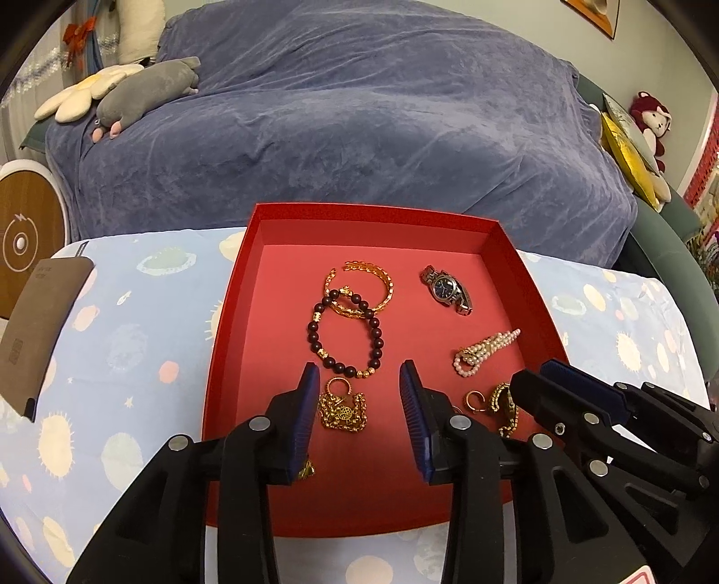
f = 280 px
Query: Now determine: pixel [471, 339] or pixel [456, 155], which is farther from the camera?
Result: Pixel [456, 155].
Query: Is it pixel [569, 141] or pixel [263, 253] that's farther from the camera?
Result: Pixel [569, 141].
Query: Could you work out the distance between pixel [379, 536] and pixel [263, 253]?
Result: Around 25.2 cm.
